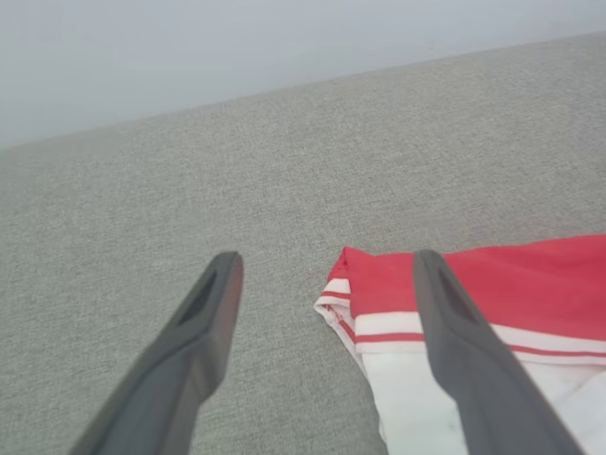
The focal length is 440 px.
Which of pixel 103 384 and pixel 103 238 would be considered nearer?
pixel 103 384

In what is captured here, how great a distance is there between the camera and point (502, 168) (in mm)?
287

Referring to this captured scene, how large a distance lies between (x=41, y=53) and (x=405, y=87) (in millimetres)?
409

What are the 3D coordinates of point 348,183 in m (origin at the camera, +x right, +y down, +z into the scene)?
(0.032, -0.031, 0.297)

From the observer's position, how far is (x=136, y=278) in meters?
0.264

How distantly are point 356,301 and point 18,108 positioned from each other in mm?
524

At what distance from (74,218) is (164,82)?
0.972 ft

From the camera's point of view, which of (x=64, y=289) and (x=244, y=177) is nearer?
(x=64, y=289)

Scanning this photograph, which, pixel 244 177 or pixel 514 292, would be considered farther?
pixel 244 177

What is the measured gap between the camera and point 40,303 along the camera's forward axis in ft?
0.862

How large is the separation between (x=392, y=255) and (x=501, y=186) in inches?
3.83

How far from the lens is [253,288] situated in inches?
9.71

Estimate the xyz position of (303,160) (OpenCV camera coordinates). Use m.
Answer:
(0.001, -0.050, 0.323)

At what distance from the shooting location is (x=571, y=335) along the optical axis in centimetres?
18.6

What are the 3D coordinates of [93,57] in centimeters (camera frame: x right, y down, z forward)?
(-23.9, -19.6, 51.9)

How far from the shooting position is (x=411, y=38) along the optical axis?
571mm

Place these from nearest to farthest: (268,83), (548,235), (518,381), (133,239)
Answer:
(518,381), (548,235), (133,239), (268,83)

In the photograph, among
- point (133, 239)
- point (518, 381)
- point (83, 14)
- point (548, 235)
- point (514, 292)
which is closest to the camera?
point (518, 381)

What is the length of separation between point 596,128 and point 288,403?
0.969ft

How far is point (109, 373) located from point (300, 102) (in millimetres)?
270

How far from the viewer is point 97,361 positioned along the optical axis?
0.230 metres

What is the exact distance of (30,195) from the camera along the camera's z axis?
34.4cm

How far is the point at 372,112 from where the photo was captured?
0.362 meters
